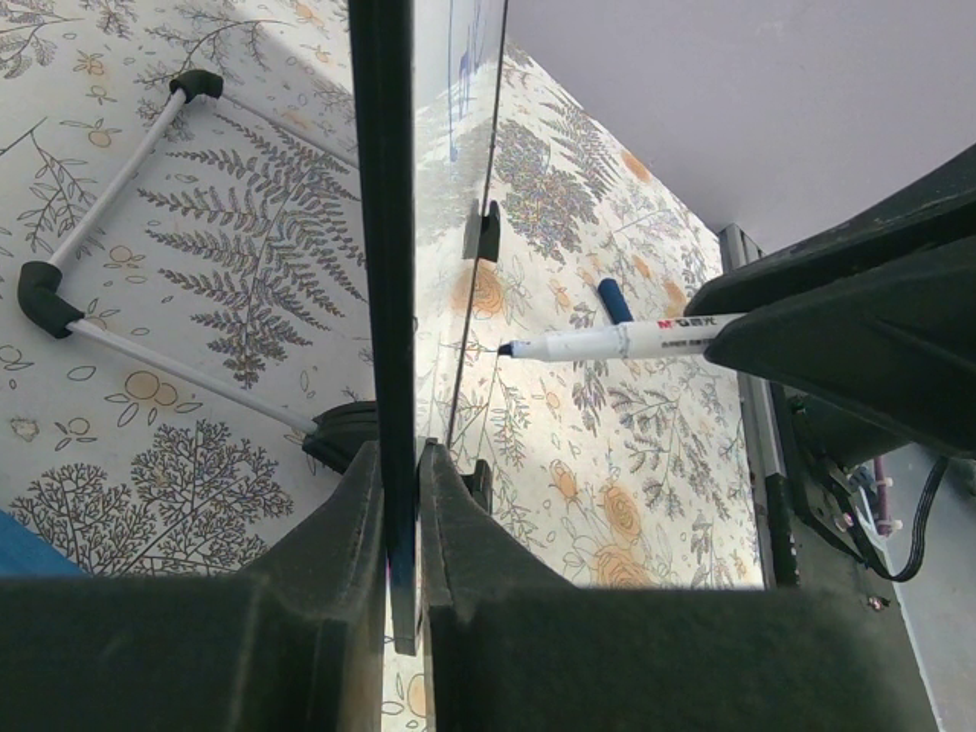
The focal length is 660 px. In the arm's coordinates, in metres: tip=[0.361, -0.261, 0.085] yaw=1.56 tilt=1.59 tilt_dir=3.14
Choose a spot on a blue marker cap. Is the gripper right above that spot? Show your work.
Blue marker cap: pixel (612, 296)
Going straight down, the gripper lands at: (266, 574)
Offset right in the picture ≈ 0.205 m
Offset up in the picture ≈ 0.242 m
Picture right, in the arm's axes = (cos(yaw), sin(yaw)) = (cos(1.56), sin(1.56)) = (0.011, 1.000)
Picture up, in the arm's axes = (-sin(yaw), cos(yaw)) = (-1.000, 0.011)
Move = offset right × picture right + offset up × picture up = 0.205 × (0.011, 1.000) + 0.242 × (-1.000, 0.011) = (-0.240, 0.208) m
Goal = tip + move = (0.361, -0.261) + (-0.240, 0.208) = (0.121, -0.053) m
Distance to move = √((-0.240)² + 0.208²) = 0.318 m
Lined up (within 0.02 m)? 0.318 ≥ 0.02, so no
